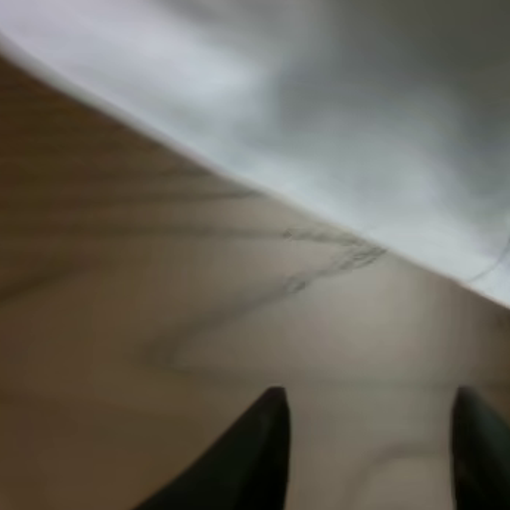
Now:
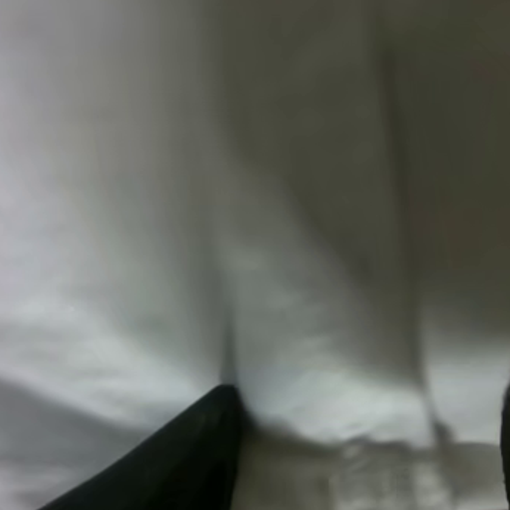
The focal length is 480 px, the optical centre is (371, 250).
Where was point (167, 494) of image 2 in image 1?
on the gripper
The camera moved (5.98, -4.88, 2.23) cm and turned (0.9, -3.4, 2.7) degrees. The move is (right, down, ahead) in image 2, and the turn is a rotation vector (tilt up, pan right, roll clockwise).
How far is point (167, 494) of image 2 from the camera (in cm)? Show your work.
Same point in image 1: it moves with the camera, so can't triangulate
Estimated depth ≈ 6.3 cm
